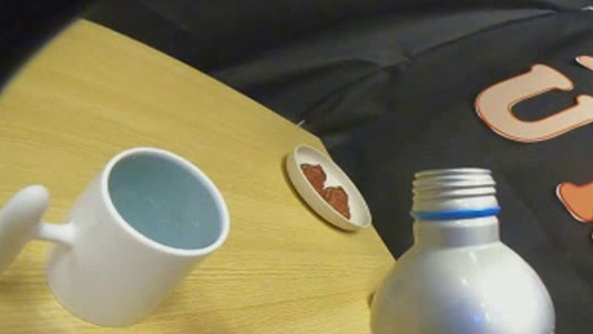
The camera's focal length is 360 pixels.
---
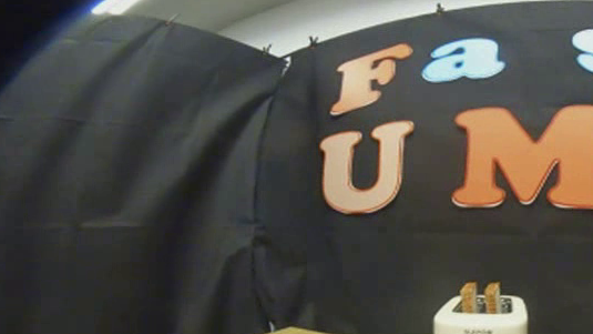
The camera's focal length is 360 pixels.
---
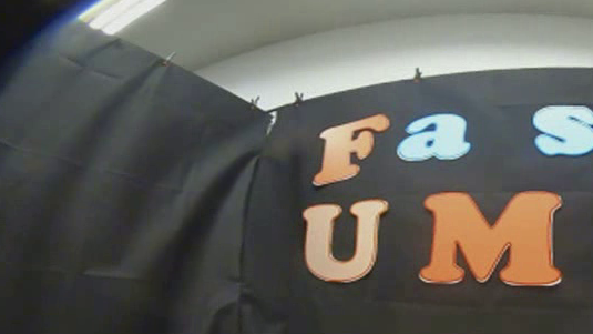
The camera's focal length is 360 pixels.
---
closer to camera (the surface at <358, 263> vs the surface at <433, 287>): surface at <433, 287>
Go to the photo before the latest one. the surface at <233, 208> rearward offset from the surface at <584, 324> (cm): 67
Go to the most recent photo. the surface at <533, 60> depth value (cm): 131
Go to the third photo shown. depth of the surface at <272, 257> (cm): 120
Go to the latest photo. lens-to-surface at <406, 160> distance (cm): 105
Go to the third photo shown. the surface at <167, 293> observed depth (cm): 105
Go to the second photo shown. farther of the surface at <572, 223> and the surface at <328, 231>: surface at <328, 231>
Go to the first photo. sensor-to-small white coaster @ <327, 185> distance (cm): 64
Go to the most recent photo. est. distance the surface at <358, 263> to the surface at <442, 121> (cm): 55
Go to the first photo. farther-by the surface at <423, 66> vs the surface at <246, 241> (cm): 50
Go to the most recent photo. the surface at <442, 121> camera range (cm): 103
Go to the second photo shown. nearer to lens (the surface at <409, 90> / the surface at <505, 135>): surface at <505, 135>
